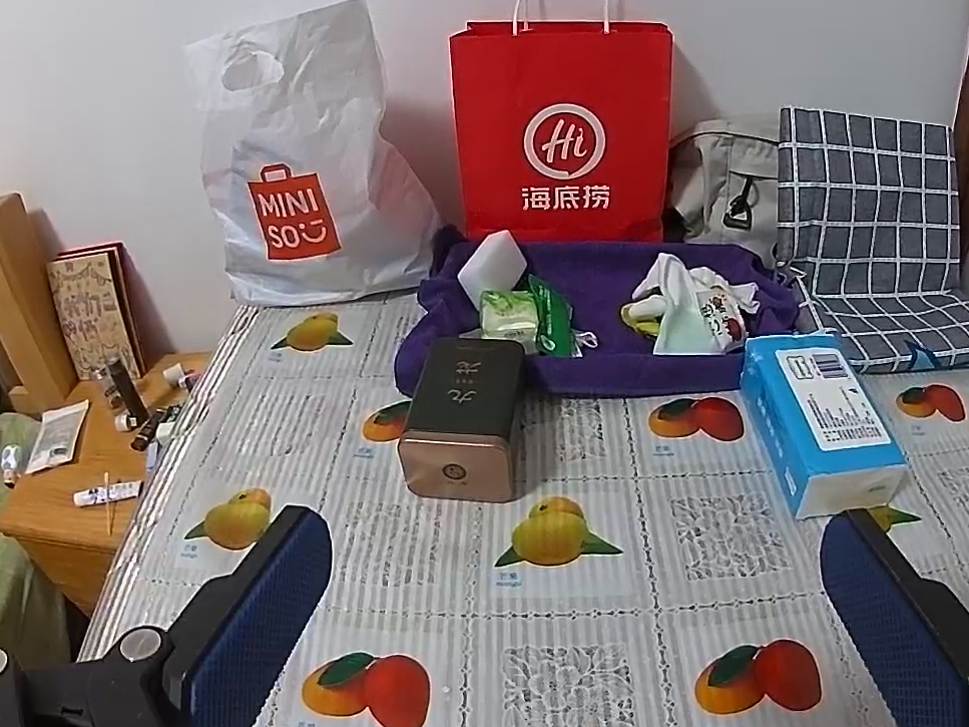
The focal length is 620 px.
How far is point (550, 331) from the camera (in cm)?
57.8
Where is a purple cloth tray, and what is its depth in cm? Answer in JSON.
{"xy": [635, 374], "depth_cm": 53.4}
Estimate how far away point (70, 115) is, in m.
0.615
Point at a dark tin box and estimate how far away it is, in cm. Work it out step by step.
Location: (464, 432)
Endpoints: (409, 413), (516, 423)
Span in pixels = √((516 - 409)² + (423 - 413)²) = 107 px
Real span ≈ 7.9 cm
Distance = focal length × real span / span in pixels = 620 × 7.9 / 107 = 45.8 cm
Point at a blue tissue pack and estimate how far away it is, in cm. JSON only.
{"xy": [821, 421], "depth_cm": 44.0}
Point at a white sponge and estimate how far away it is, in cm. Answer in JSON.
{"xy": [490, 267], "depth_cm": 62.5}
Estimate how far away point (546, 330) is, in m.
0.577
